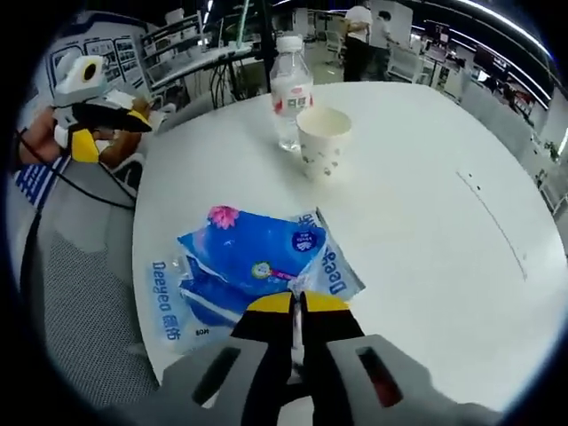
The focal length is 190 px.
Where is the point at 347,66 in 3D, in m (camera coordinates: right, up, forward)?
(0.783, 2.030, 2.034)

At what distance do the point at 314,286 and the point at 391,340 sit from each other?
0.10 meters

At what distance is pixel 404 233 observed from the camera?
19.9 cm

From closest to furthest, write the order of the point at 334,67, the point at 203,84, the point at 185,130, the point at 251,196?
the point at 251,196 → the point at 185,130 → the point at 203,84 → the point at 334,67

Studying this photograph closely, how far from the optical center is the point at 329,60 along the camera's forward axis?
11.478ft

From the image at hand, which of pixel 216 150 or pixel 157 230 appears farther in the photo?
pixel 216 150

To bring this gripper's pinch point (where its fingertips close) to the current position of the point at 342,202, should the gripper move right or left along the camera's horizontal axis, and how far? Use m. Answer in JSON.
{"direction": "right", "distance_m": 0.051}

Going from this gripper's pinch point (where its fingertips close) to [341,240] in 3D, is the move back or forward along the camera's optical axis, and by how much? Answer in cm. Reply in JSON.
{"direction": "forward", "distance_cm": 7.4}

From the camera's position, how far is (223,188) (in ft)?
0.83

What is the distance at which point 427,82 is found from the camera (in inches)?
77.18

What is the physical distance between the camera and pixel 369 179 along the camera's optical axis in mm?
250

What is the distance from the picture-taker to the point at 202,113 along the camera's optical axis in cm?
70.4

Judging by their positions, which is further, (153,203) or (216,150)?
(216,150)

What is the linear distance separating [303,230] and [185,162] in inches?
10.47

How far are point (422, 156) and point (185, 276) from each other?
411 millimetres

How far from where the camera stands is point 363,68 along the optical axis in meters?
1.98

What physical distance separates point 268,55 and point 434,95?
2.341 ft

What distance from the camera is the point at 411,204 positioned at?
22.3 centimetres

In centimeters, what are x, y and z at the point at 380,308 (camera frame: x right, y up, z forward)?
(8.8, -10.1, 15.4)

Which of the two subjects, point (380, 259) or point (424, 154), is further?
point (424, 154)

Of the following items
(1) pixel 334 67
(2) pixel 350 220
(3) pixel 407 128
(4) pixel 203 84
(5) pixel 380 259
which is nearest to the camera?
(5) pixel 380 259

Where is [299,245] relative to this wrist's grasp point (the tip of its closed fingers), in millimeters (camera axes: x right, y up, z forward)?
(-6, 24, 26)

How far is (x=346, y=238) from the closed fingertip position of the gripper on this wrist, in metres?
0.09

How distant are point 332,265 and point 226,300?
10.2cm

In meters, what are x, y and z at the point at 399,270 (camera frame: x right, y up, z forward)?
(0.118, -0.068, 0.174)

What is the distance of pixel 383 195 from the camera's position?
0.765 ft

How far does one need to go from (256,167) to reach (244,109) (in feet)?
0.75
